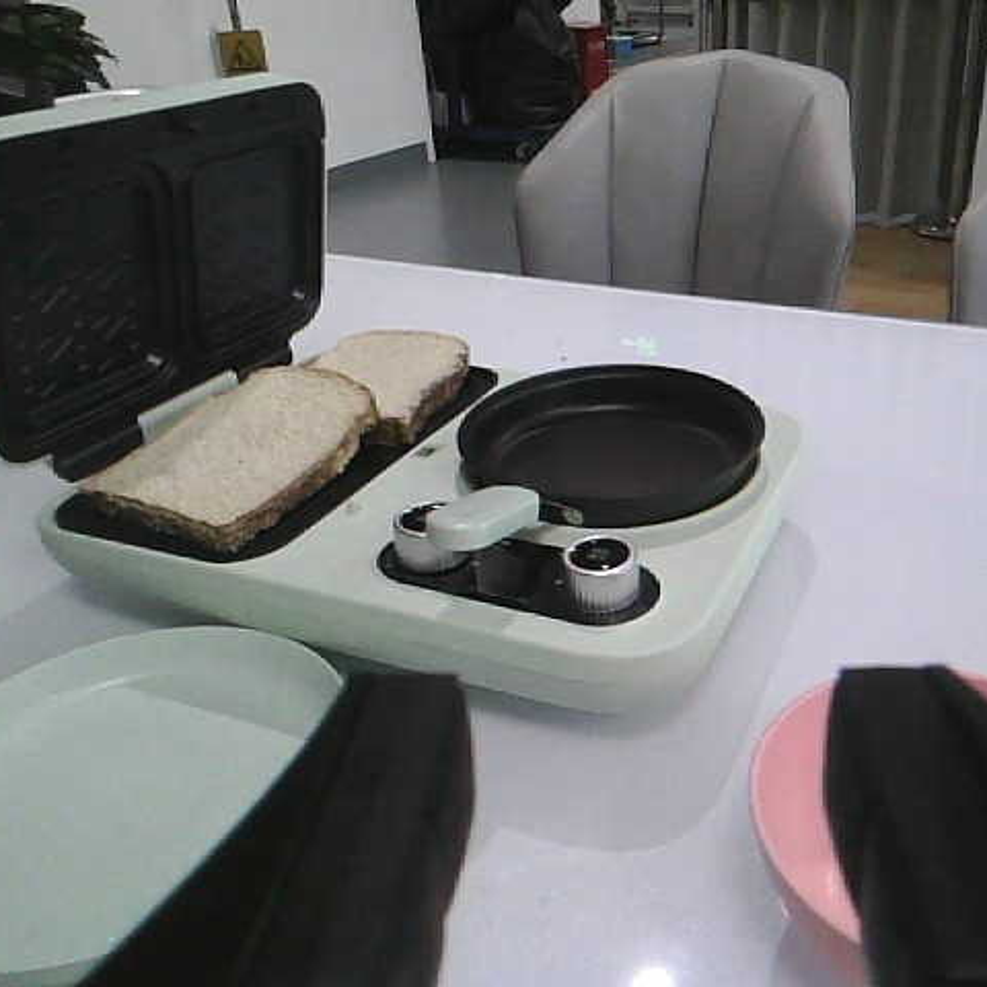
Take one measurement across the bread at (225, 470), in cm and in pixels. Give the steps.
True size ≈ 13.2 cm
Edge pixels: (147, 524), (354, 383)
Size in pixels = √((354 − 147)² + (524 − 383)²) = 250 px
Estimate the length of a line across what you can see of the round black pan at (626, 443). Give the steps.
True size ≈ 15.7 cm
Edge pixels: (459, 445), (759, 445)
Size in pixels = 759 − 459 = 300 px
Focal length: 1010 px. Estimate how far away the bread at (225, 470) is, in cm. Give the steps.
Depth = focal length × true size ÷ size in pixels = 1010 × 13.2 ÷ 250 = 53.3 cm
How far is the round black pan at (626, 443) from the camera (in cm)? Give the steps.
Depth = focal length × true size ÷ size in pixels = 1010 × 15.7 ÷ 300 = 52.9 cm
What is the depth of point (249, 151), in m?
0.553
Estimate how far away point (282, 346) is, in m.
0.653
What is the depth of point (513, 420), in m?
0.582
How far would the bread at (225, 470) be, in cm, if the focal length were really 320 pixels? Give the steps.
Depth = focal length × true size ÷ size in pixels = 320 × 13.2 ÷ 250 = 16.9 cm
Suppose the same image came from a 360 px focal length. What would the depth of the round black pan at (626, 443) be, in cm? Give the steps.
Depth = focal length × true size ÷ size in pixels = 360 × 15.7 ÷ 300 = 18.8 cm
